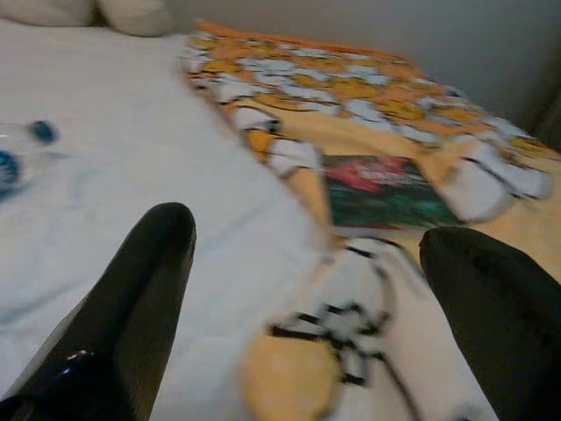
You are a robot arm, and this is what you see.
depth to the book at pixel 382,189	43 cm
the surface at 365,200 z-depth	40 cm
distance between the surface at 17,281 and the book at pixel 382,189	37 cm
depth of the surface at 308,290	31 cm
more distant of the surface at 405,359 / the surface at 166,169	the surface at 166,169
